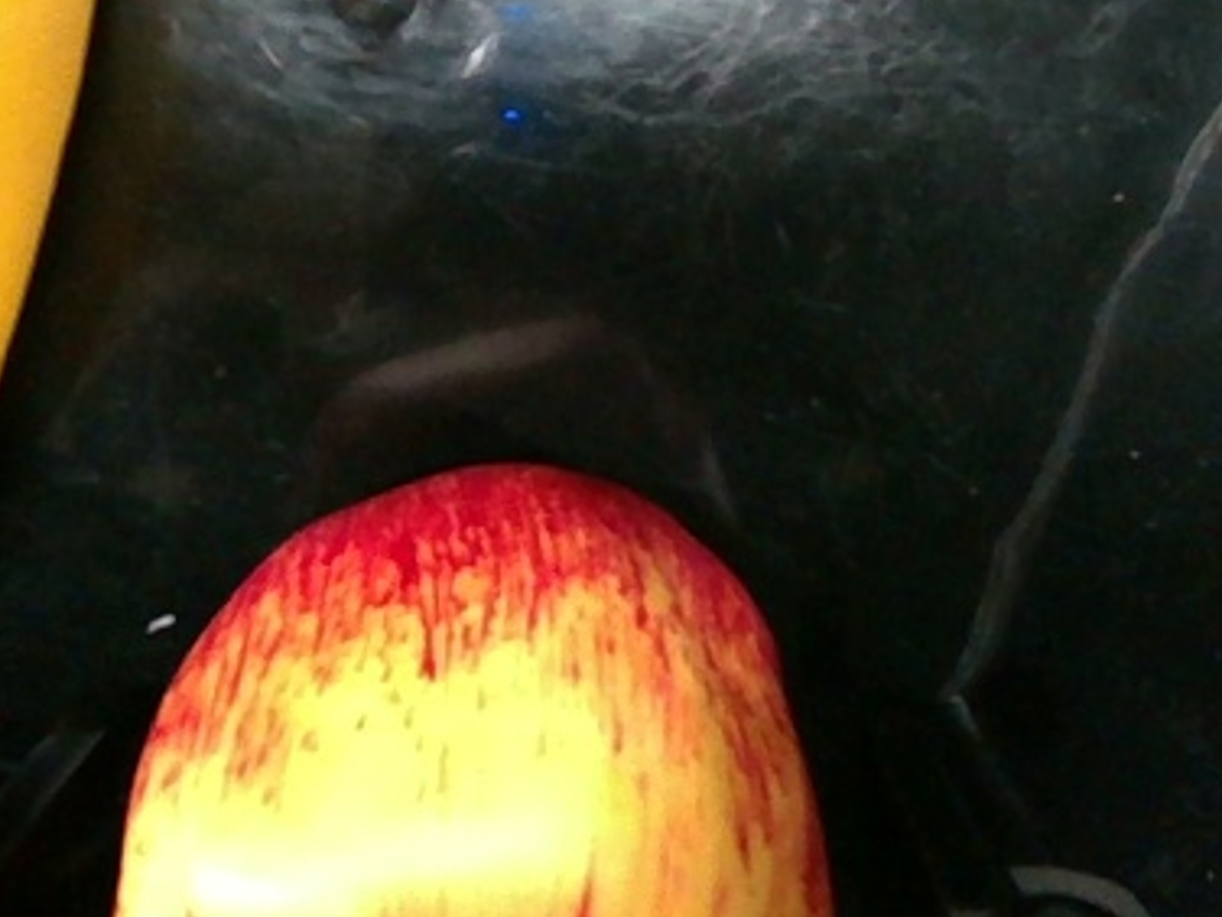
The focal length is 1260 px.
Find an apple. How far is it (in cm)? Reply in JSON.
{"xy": [476, 788], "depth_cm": 10.1}
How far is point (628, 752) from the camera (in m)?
0.10
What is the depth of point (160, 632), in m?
0.16
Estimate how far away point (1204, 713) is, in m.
0.16
